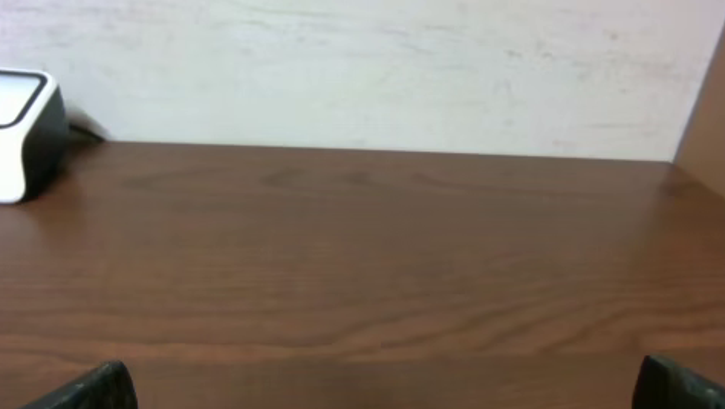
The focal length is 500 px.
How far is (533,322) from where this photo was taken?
363 millimetres

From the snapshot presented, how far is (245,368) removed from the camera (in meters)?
0.303

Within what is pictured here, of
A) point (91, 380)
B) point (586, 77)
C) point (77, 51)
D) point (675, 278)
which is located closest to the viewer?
point (91, 380)

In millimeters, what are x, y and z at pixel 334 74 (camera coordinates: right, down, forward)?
(-32, -149, 577)

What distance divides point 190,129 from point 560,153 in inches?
18.68

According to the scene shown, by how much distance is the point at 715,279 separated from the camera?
1.431 ft

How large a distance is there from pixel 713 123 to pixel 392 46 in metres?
0.425

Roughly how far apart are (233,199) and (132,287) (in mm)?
146

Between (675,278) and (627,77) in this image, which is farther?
(627,77)

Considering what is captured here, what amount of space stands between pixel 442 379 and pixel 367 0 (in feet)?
1.342

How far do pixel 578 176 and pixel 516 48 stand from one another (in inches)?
6.92

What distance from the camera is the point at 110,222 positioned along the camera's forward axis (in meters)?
0.434

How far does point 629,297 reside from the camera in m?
0.401

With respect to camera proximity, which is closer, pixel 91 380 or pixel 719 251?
pixel 91 380

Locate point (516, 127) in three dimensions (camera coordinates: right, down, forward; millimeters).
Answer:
(199, -98, 638)

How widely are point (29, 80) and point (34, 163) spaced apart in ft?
0.283

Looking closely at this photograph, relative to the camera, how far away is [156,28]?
1.745ft

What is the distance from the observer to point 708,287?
425 millimetres

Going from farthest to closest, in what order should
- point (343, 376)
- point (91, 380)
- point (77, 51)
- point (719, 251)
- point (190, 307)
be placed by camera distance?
point (77, 51) → point (719, 251) → point (190, 307) → point (343, 376) → point (91, 380)

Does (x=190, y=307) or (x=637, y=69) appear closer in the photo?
(x=190, y=307)

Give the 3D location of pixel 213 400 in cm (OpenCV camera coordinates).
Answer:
(-8.5, 11.2, 28.1)

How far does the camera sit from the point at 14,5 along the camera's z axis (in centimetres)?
50.6

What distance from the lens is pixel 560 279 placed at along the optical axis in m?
0.415
